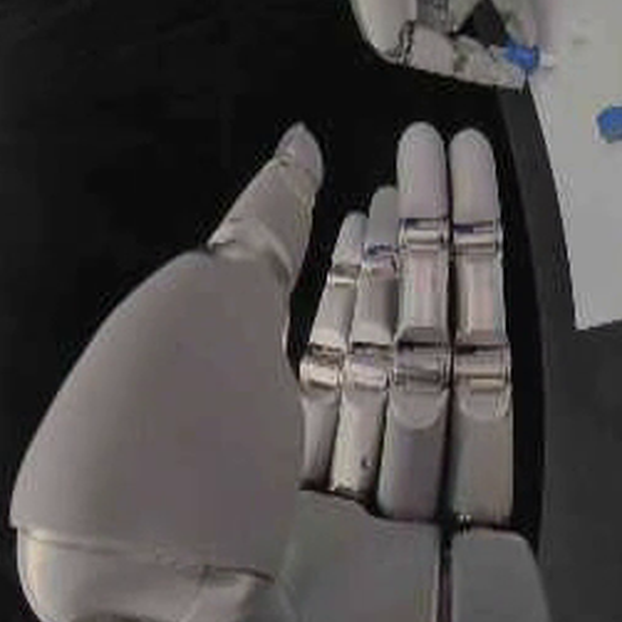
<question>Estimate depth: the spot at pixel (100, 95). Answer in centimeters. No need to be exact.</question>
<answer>76 cm.</answer>
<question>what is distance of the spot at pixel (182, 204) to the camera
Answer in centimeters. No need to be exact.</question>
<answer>70 cm.</answer>
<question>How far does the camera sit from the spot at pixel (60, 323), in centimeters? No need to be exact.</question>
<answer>68 cm.</answer>
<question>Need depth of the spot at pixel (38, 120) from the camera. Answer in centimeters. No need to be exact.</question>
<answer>76 cm.</answer>
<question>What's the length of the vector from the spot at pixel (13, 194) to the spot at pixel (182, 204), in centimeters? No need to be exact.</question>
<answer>60 cm.</answer>
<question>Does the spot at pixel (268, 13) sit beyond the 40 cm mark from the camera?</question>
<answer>Yes.</answer>
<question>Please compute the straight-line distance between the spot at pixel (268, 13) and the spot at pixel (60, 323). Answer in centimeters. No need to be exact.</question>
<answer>84 cm.</answer>
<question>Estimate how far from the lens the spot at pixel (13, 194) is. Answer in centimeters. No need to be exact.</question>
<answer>73 cm.</answer>
